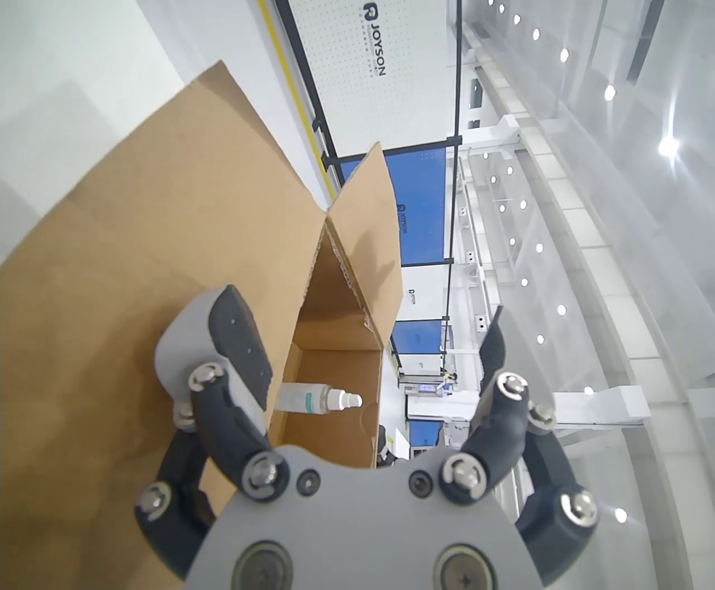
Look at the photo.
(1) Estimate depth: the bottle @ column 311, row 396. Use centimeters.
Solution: 35.8
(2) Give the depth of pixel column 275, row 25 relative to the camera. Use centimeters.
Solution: 159.9
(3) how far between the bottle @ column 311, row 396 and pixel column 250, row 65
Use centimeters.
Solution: 180.1
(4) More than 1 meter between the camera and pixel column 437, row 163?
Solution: Yes
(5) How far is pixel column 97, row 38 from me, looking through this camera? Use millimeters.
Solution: 184
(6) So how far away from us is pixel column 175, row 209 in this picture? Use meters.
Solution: 0.113
